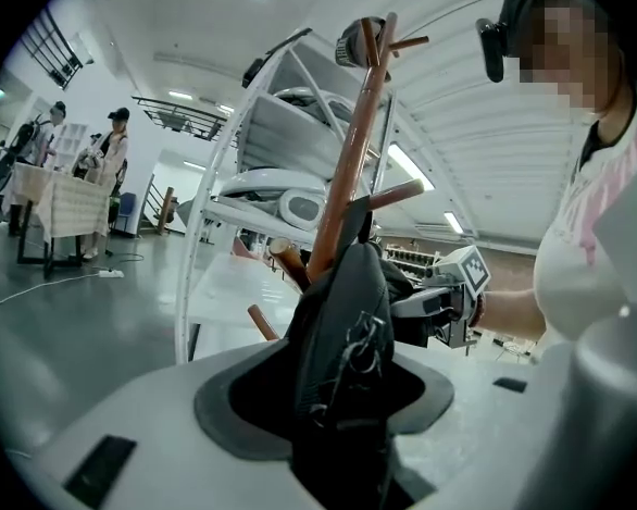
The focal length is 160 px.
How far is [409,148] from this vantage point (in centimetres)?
205.4

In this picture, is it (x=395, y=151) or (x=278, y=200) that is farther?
(x=395, y=151)

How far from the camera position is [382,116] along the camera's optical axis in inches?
28.09

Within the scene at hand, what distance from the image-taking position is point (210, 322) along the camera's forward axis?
463 millimetres

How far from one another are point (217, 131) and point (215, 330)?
4.865m

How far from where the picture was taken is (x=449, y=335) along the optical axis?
202mm

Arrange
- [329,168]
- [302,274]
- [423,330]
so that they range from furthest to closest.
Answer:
[329,168], [423,330], [302,274]

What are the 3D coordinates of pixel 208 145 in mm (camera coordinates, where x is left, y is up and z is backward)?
(2912, 2919, -3423)

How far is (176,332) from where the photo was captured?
364 mm

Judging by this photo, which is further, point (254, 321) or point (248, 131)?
point (248, 131)

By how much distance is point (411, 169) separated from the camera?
2.093m

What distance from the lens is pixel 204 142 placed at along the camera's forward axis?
3.390 meters

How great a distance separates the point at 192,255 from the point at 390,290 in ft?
1.572

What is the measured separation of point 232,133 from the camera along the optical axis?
37.6cm

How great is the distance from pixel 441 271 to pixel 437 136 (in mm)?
2523

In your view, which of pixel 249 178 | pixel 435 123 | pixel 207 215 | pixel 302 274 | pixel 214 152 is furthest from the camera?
pixel 435 123

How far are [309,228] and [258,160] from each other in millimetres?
727

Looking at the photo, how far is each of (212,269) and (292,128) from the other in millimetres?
1014

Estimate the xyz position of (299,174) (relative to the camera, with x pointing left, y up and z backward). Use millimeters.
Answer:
(72, 306, -587)

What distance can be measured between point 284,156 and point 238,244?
1891mm

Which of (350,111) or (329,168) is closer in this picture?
(350,111)

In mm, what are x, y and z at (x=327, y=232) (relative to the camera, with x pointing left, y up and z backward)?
(-11, 27, -191)

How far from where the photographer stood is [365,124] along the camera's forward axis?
0.616ft
